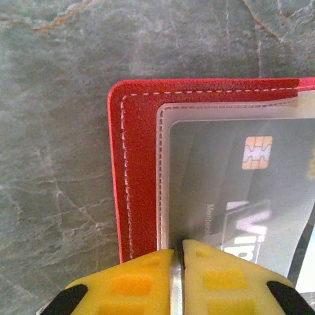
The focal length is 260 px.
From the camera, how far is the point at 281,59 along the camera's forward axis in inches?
3.35

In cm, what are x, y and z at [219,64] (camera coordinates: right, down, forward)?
(2.0, -2.9, 8.0)

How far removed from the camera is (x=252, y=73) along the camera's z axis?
84mm

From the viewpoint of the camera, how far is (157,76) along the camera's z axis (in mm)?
76

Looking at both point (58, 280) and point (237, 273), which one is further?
point (58, 280)

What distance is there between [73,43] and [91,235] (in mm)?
59

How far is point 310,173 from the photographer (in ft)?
0.293

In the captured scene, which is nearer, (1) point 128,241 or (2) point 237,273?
(2) point 237,273

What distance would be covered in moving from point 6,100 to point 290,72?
0.089 meters

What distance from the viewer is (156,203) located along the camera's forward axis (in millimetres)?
83

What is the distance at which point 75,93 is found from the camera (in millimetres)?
72

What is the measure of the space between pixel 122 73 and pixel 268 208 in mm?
67

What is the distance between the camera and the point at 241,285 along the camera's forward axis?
6.4 centimetres

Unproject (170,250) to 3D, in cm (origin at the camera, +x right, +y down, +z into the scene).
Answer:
(0.4, 3.0, 8.4)

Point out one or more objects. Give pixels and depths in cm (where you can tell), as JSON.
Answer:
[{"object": "clear sleeve", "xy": [164, 171]}, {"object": "grey credit card", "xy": [248, 190], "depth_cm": 8.6}, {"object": "red card holder", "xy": [138, 171], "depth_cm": 8.0}]

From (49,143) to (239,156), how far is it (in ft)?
0.186

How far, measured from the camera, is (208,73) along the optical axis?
0.080m
